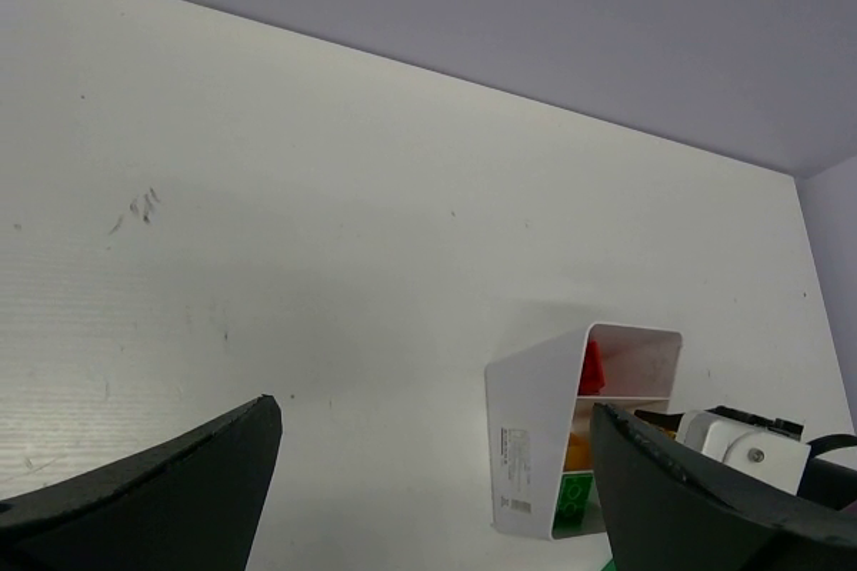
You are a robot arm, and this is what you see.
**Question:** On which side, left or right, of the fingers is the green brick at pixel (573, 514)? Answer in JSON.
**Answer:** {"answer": "right"}

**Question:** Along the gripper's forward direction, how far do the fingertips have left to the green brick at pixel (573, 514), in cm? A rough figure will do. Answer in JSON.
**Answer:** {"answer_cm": 10}

